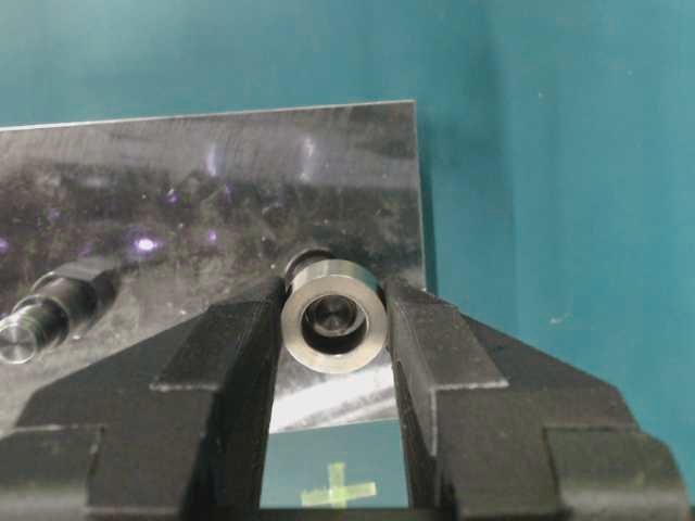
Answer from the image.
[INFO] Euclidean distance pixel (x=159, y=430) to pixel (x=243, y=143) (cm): 14
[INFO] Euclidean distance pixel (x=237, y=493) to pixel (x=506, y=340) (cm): 5
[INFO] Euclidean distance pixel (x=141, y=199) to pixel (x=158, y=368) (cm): 12
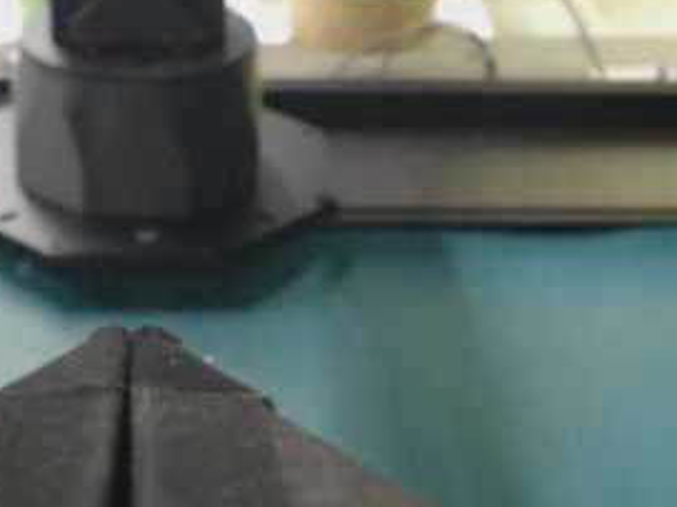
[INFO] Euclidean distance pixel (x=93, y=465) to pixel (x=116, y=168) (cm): 57
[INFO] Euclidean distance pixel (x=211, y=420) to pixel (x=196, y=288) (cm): 56
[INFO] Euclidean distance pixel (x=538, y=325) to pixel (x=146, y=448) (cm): 56
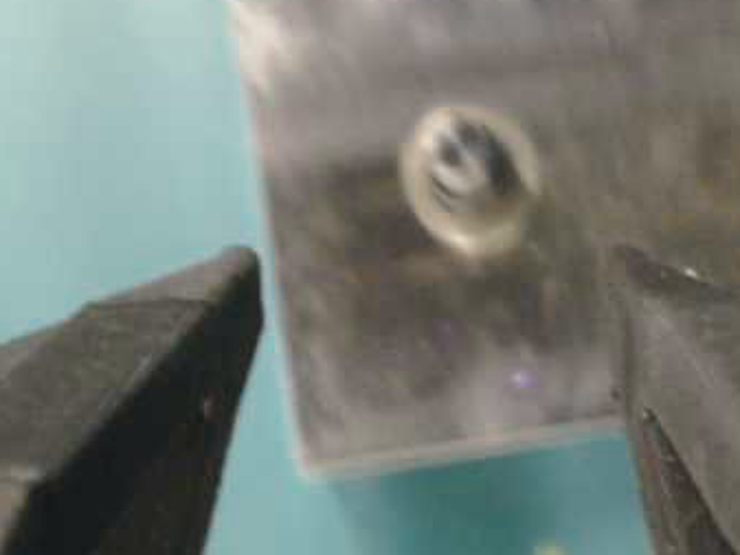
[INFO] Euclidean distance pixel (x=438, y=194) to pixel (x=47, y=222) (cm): 11
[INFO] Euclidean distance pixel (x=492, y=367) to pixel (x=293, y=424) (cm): 4
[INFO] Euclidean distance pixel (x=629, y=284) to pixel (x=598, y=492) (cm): 17
